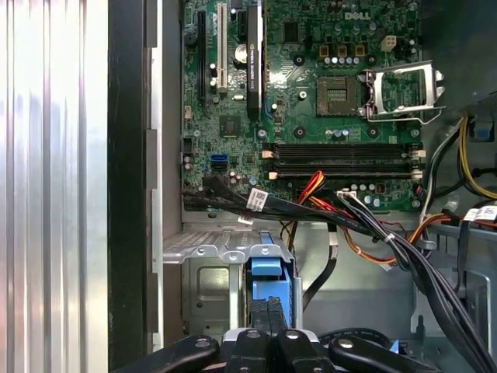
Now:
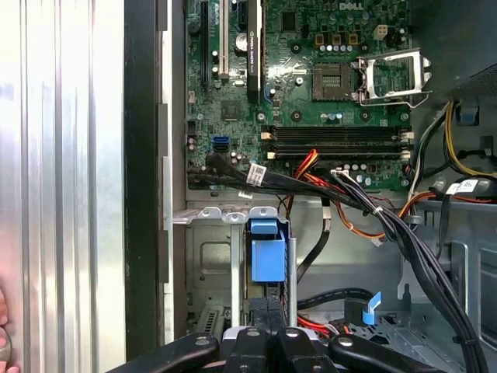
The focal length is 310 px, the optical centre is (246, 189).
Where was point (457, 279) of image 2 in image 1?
[473, 307]
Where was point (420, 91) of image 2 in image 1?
[432, 106]
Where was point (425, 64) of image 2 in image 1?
[438, 78]
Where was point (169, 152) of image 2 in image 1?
[159, 184]
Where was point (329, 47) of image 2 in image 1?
[334, 59]
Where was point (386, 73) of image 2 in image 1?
[395, 86]
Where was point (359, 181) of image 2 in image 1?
[367, 202]
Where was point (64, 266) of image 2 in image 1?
[52, 290]
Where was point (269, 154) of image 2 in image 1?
[270, 174]
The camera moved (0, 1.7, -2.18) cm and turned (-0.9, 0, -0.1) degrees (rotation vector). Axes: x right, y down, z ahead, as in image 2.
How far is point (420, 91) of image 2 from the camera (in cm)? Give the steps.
In image 1: (432, 106)
Lens distortion: small
With the camera's turn undone = (432, 106) rotated by (0.9, 0, 0.1) degrees = (433, 101)
Shift in x = 433 - 420 = 13 px
Pixels from centre = 433 - 246 = 187 px
Depth = (focal length * move right - pixels from centre * move ahead) / shift = (310 * 0 - 187 * (-2.18)) / 13 = (0 - (-407.66)) / 13 = 407.66 / 13 = 31.4 cm
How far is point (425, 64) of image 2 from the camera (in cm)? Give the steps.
In image 1: (438, 78)
Lens distortion: small
With the camera's turn undone = (438, 78) rotated by (0.9, 0, 0.1) degrees = (439, 73)
Shift in x = 439 - 425 = 14 px
Pixels from centre = 439 - 246 = 193 px
Depth = (focal length * move right - pixels from centre * move ahead) / shift = (310 * 0 - 193 * (-2.18)) / 14 = (0 - (-420.74)) / 14 = 420.74 / 14 = 30.1 cm
